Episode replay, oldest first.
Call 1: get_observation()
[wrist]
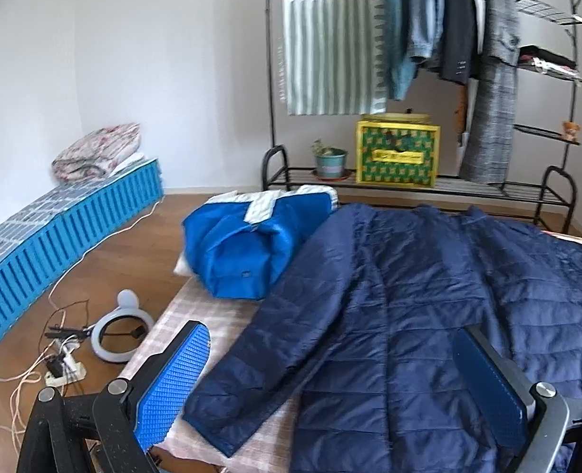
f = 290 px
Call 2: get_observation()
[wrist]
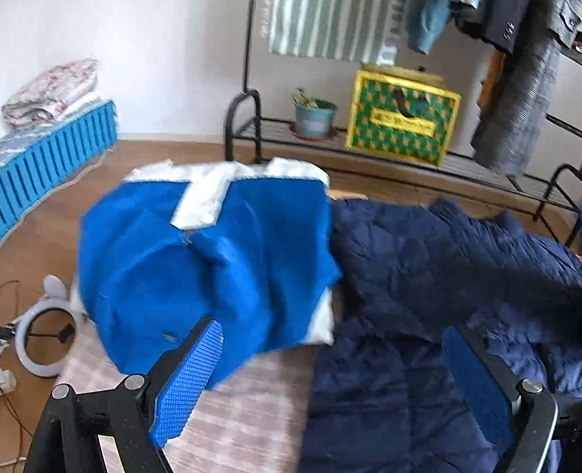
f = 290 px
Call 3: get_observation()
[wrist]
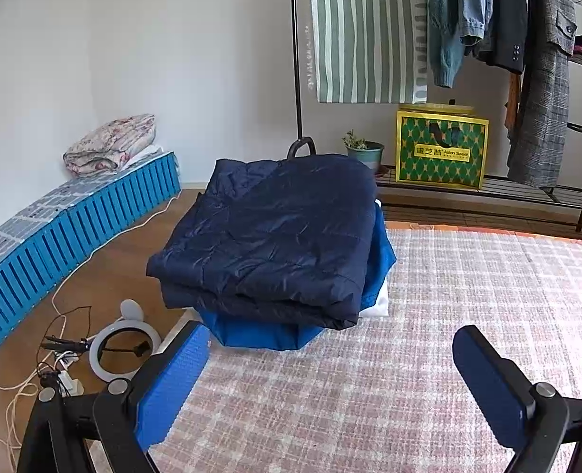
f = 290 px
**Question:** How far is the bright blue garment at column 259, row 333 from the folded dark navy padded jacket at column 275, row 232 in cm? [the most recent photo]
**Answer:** 12.7 cm

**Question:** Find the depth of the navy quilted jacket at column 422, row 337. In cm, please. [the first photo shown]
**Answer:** 38.2 cm

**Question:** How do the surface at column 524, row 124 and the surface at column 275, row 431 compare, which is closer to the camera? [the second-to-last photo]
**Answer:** the surface at column 275, row 431

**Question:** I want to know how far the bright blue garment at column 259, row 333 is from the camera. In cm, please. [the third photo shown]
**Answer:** 34.7 cm

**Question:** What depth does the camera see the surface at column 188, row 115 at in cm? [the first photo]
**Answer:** 175.4 cm

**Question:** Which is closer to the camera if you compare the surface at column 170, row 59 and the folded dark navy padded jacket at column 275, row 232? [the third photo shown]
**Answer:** the folded dark navy padded jacket at column 275, row 232

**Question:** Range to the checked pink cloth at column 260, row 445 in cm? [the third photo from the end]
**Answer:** 29.3 cm

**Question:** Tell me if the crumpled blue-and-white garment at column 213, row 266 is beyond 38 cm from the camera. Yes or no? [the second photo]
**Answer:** no

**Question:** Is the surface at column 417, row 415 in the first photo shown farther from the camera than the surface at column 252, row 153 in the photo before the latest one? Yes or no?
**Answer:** no

